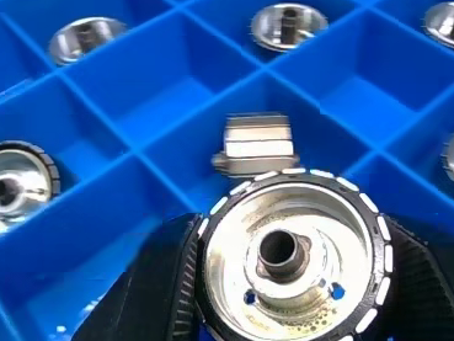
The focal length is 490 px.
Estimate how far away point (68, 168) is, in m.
0.19
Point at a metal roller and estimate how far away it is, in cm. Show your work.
Position in the image: (293, 271)
Opposite edges: (201, 272), (391, 280)
Span in the image = √((391 - 201)² + (280 - 272)²) = 190 px
True span ≈ 3.3 cm
Distance from the camera = focal length × true span / span in the image = 490 × 3.3 / 190 = 8.5 cm
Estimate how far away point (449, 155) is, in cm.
16.7
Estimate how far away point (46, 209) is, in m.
0.14
